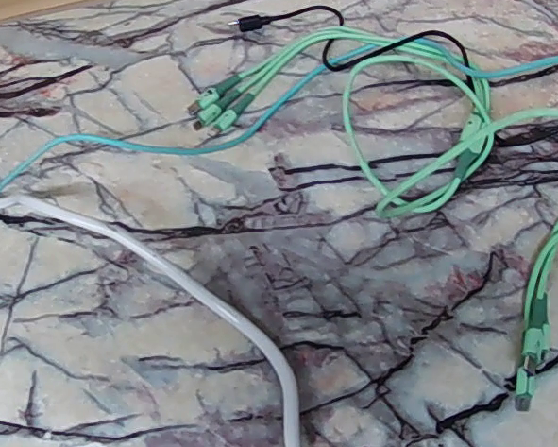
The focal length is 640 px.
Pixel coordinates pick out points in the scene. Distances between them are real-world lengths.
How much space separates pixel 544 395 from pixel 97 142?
0.311m

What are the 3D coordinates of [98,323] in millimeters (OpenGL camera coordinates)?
(-94, -54, -327)

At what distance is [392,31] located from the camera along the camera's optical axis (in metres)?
0.413

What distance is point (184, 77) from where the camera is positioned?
0.422m

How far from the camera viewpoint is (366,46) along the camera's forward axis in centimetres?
40.4

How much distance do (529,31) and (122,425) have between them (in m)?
0.348

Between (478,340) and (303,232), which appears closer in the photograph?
(478,340)

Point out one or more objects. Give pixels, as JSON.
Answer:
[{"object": "white cord", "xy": [245, 321]}]

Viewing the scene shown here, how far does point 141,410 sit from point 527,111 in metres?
0.270

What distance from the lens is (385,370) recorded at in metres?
0.289

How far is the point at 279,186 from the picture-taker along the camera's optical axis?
359 mm

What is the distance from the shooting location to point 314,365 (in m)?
0.297

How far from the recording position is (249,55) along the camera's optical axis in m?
0.424

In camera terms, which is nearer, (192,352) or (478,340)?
(478,340)

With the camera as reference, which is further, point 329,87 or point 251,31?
point 251,31

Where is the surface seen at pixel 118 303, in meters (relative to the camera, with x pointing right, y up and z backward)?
(-0.085, -0.044, -0.332)

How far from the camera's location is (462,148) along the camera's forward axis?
0.336m

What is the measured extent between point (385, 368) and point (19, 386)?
18.9 centimetres
